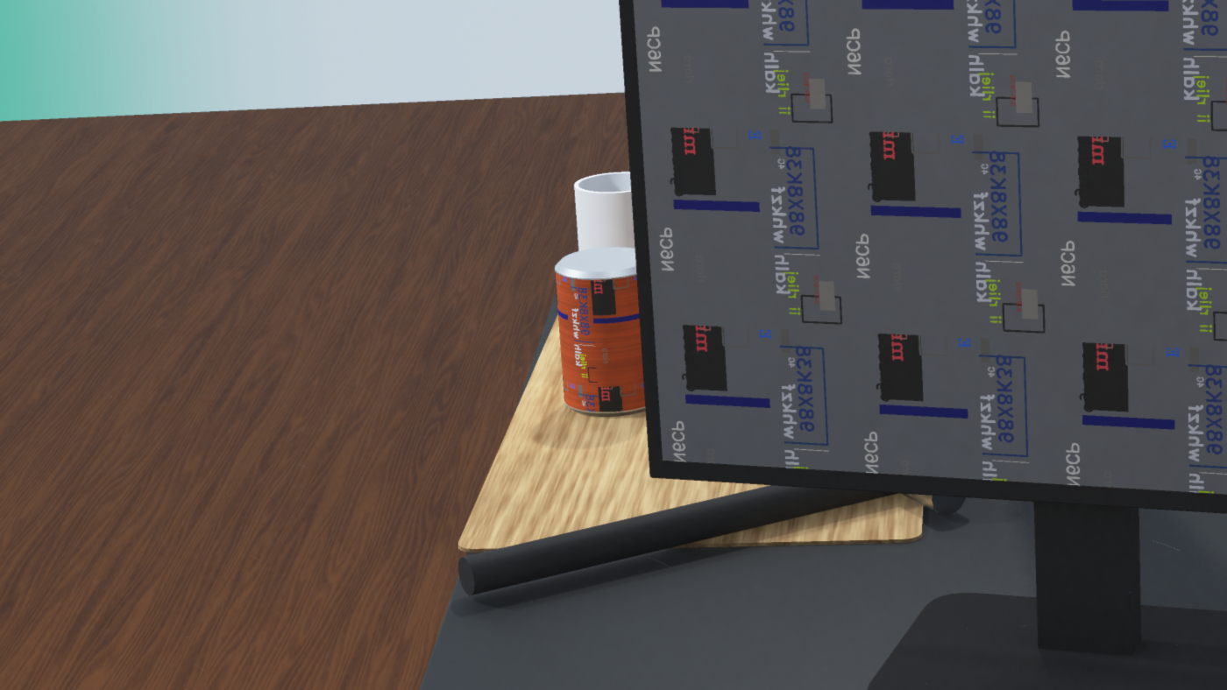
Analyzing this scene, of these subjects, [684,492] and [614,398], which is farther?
[614,398]

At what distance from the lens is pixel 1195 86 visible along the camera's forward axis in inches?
67.53

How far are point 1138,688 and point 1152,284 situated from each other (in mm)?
228

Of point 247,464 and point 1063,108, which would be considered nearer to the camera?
point 1063,108

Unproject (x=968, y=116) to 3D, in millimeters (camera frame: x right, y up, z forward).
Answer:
(195, 125, 1765)

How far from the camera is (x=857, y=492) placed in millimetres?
2115

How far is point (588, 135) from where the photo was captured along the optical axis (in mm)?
6596

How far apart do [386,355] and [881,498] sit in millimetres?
3104

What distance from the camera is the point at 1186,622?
1879 millimetres

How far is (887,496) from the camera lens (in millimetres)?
2137

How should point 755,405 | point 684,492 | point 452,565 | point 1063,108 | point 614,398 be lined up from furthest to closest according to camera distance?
1. point 452,565
2. point 614,398
3. point 684,492
4. point 755,405
5. point 1063,108

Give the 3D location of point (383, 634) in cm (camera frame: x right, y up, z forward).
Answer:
(-28.9, -36.4, 403.7)

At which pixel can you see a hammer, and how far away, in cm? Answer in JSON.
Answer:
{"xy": [662, 532], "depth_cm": 205.5}

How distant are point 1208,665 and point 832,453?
244mm

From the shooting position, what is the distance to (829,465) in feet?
6.092

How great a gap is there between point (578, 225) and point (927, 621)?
0.794m

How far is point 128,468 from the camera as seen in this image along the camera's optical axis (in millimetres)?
4728

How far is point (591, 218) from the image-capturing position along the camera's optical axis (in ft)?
8.554
